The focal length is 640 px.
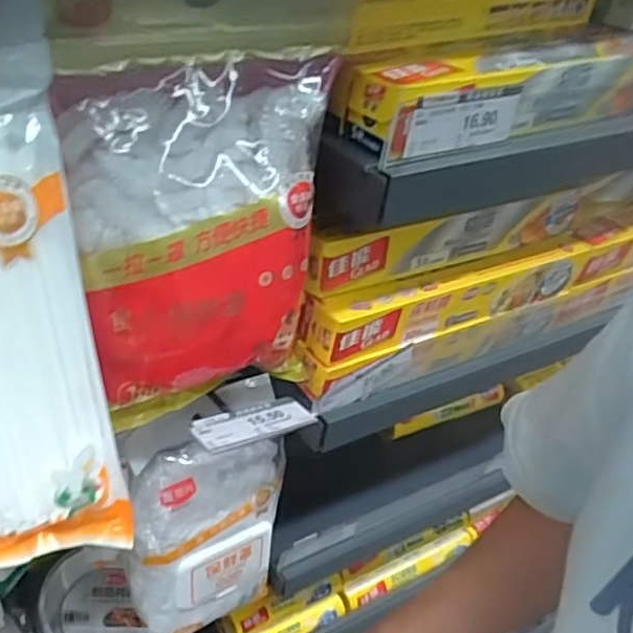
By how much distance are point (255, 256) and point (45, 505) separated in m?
0.209

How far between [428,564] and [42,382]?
0.807 metres

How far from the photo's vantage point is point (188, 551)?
56.9cm

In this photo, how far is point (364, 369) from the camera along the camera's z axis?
22.52 inches

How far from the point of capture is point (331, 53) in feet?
1.441

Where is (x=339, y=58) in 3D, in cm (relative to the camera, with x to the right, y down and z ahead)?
(0.9, -16.0, 44.5)

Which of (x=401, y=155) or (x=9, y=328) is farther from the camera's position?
(x=401, y=155)

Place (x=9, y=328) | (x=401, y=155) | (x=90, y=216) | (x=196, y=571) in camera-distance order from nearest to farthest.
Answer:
(x=9, y=328) < (x=90, y=216) < (x=401, y=155) < (x=196, y=571)

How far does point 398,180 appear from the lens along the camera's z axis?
44.8 cm

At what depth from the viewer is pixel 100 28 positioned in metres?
0.349

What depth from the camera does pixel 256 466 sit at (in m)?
0.606

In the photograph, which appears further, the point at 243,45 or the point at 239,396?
the point at 239,396

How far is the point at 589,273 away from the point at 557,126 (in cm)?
22.2

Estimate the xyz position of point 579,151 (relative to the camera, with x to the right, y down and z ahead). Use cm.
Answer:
(18.7, -11.7, 54.5)

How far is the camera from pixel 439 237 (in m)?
0.591

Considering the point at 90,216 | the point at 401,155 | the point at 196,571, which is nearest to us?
the point at 90,216

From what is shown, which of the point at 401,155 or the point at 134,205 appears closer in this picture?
the point at 134,205

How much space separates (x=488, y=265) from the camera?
0.636m

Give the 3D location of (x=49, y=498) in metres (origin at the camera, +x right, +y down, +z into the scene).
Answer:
(-0.161, 0.109, 0.357)

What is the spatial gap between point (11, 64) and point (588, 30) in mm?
501

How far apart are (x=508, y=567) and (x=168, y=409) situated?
0.890ft

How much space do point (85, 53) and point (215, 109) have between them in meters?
0.083

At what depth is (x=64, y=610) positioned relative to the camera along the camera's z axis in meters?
0.741
